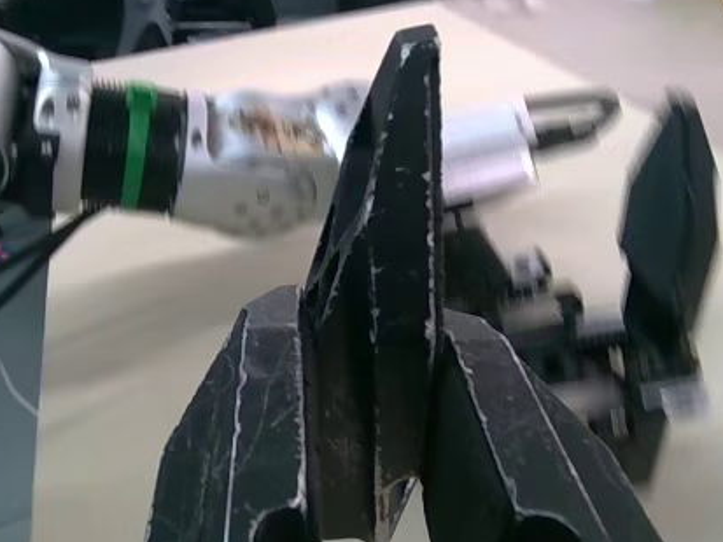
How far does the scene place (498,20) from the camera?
2.208ft

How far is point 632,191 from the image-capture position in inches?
6.97

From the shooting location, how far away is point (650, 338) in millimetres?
187

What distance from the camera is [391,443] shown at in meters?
0.079

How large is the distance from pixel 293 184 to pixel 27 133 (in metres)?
0.106

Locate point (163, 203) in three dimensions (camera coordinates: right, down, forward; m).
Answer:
(-0.081, -0.028, 0.278)

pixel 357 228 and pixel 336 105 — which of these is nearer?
pixel 357 228

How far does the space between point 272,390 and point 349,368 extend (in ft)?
0.048

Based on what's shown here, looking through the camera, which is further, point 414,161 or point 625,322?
point 625,322

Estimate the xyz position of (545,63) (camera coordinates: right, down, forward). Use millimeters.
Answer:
(150, -169, 563)

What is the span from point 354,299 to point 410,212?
0.012 meters

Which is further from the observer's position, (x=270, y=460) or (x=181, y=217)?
(x=181, y=217)

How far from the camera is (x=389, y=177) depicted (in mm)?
75

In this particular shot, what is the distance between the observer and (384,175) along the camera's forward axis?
0.075 meters

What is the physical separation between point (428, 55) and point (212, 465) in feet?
0.162

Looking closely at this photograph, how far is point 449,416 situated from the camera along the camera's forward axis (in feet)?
0.245

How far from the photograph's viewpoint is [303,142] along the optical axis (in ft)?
0.933

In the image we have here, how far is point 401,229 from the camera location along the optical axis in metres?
0.075

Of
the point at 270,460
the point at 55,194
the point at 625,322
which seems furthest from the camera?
the point at 55,194

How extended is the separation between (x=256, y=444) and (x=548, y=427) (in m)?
0.028

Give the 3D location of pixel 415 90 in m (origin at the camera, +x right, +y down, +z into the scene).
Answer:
(0.006, -0.020, 0.076)

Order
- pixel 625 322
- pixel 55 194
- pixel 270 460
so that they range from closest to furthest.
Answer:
pixel 270 460, pixel 625 322, pixel 55 194

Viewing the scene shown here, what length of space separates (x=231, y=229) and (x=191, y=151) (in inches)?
1.61
